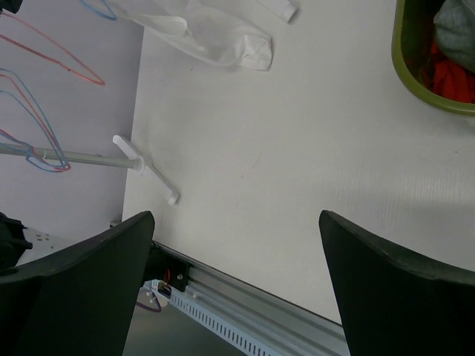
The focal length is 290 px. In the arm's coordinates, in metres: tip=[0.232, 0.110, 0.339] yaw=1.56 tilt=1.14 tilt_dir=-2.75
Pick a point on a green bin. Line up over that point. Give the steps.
Green bin: at (413, 35)
Spot straight below the gripper: (392, 213)
Offset right in the picture ≈ 0.058 m
Offset up in the picture ≈ 0.174 m
Picture right, in the arm's axes = (cos(yaw), sin(yaw)) = (cos(1.56), sin(1.56)) = (0.011, 1.000)
Picture up, in the arm's axes = (-sin(yaw), cos(yaw)) = (-1.000, 0.011)
Move = offset right × picture right + offset up × picture up = 0.058 × (0.011, 1.000) + 0.174 × (-1.000, 0.011) = (-0.173, 0.060) m
New position = tip + move = (0.232, 0.110) + (-0.173, 0.060) = (0.059, 0.170) m
Distance to move = √((-0.173)² + 0.060²) = 0.183 m
Already lined up (within 0.02 m)? 0.183 ≥ 0.02, so no
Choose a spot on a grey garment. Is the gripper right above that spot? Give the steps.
Grey garment: at (454, 21)
Spot straight below the gripper: (392, 213)
Offset right in the picture ≈ 0.090 m
Offset up in the picture ≈ 0.172 m
Picture right, in the arm's axes = (cos(yaw), sin(yaw)) = (cos(1.56), sin(1.56)) = (0.011, 1.000)
Picture up, in the arm's axes = (-sin(yaw), cos(yaw)) = (-1.000, 0.011)
Move = offset right × picture right + offset up × picture up = 0.090 × (0.011, 1.000) + 0.172 × (-1.000, 0.011) = (-0.171, 0.092) m
New position = tip + move = (0.232, 0.110) + (-0.171, 0.092) = (0.061, 0.202) m
Distance to move = √((-0.171)² + 0.092²) = 0.194 m
Lined up (within 0.02 m)? 0.194 ≥ 0.02, so no
